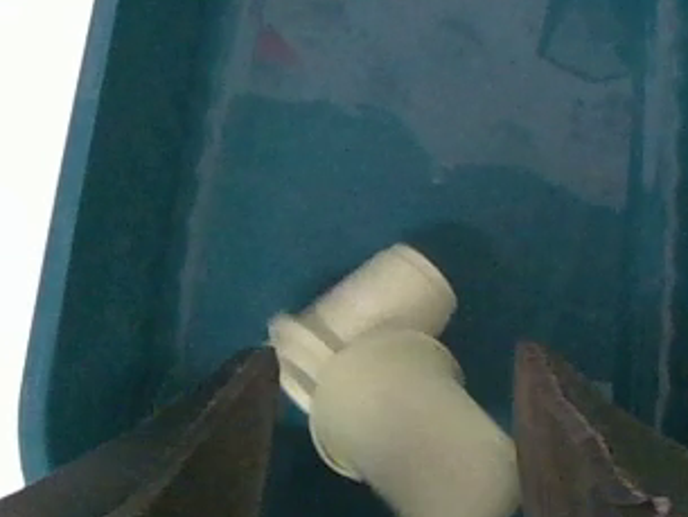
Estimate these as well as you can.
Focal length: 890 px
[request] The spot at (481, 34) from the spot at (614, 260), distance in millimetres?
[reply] 77 mm.
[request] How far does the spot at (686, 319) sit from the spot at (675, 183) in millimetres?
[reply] 40 mm.
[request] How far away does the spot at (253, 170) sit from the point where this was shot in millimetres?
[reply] 254 mm.
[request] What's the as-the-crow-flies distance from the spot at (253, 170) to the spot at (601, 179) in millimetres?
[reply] 99 mm.
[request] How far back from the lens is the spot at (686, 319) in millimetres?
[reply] 234 mm.
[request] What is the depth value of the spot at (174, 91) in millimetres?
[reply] 235 mm.
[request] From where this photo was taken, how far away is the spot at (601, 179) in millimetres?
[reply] 250 mm.
